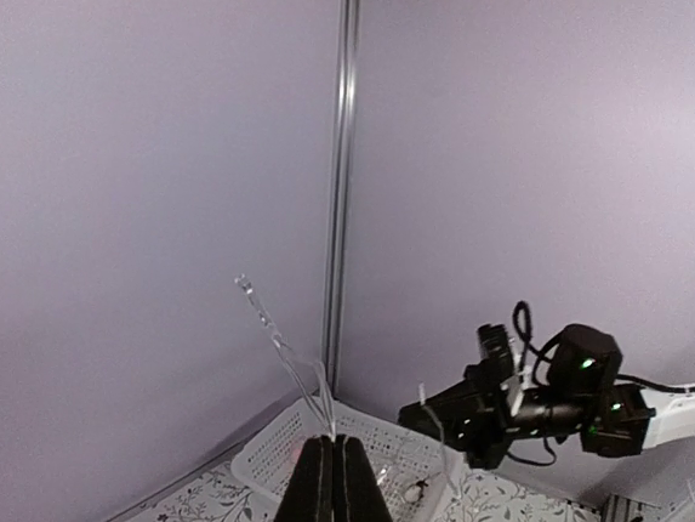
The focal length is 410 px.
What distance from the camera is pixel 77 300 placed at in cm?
46.9

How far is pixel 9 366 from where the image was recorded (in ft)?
1.302

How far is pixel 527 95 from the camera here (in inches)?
24.17

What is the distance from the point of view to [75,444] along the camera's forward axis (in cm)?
49.7

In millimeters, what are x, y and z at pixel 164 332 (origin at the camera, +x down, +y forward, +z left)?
(114, 604, 288)

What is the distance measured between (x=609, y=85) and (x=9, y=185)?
850 mm

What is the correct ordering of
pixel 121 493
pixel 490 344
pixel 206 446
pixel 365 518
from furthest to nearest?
pixel 206 446 > pixel 121 493 > pixel 490 344 > pixel 365 518

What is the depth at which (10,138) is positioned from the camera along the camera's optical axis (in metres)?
0.345

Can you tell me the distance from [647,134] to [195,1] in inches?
28.05

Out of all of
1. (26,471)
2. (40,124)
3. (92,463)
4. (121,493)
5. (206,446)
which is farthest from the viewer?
(206,446)

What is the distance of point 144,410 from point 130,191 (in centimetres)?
36.1

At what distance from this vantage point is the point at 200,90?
1.784 feet

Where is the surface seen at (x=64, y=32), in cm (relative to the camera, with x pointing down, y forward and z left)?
(-26.6, 35.4, 33.0)

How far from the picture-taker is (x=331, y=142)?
2.710 ft

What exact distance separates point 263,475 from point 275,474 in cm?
3.6

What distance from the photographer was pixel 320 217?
33.90 inches

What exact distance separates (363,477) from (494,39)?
73.3cm

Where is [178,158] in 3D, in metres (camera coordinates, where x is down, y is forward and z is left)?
(-0.147, 0.549, 0.242)

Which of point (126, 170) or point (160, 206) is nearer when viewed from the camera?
point (126, 170)

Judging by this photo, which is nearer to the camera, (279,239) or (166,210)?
(166,210)

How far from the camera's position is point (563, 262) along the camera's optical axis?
0.648m

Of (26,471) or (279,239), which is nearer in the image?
(26,471)

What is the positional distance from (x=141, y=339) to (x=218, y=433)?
30.4cm
